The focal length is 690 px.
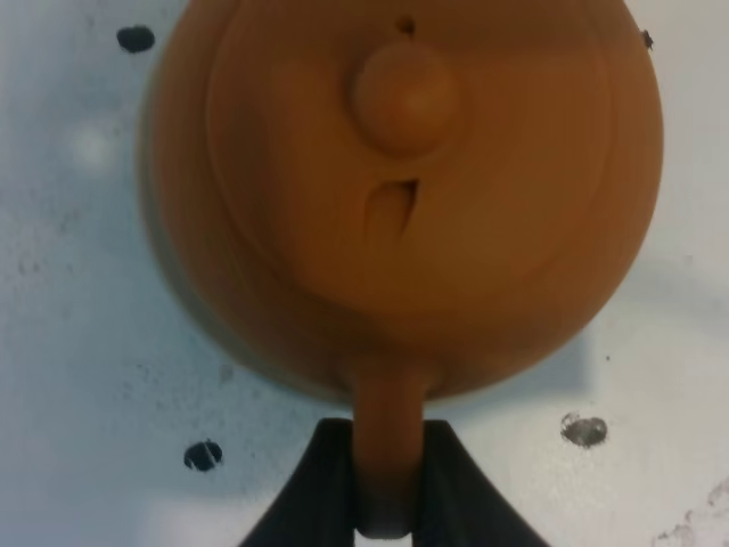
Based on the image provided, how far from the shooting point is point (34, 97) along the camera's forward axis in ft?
0.525

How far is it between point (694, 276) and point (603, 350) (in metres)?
0.027

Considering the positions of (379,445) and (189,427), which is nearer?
(379,445)

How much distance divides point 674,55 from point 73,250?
14.5 centimetres

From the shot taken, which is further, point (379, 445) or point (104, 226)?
point (104, 226)

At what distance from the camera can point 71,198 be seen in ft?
0.528

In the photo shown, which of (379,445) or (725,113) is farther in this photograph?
(725,113)

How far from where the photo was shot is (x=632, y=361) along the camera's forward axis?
163 mm

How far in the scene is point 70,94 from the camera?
160 millimetres

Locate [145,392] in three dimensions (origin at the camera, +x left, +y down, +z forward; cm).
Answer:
(5.1, 2.9, 16.3)

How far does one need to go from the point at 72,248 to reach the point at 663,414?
14.3cm

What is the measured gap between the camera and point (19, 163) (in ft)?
0.528

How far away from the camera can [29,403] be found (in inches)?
6.42

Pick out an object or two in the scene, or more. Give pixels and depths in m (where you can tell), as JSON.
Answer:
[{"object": "loop handle", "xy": [387, 433], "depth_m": 0.096}, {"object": "knobbed lid", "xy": [406, 97]}]

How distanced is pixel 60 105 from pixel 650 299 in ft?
0.470

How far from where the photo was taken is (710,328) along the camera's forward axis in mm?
163

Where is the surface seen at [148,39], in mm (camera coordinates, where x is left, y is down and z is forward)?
(48, -52, 159)

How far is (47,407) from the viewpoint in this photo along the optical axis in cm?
16.3
